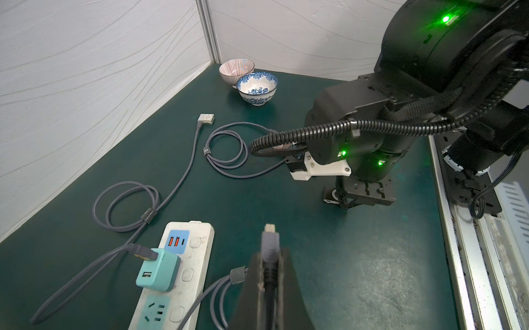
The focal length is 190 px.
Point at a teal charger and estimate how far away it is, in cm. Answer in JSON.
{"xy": [157, 276], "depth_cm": 22.6}
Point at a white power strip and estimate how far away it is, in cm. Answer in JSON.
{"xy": [162, 308], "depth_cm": 24.0}
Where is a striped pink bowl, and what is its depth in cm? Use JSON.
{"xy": [235, 68], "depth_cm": 62.4}
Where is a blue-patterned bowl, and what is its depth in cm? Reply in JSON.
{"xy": [258, 84], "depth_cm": 56.9}
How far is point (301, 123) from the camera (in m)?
0.489
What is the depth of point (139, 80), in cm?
53.1
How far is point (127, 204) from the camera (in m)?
0.378
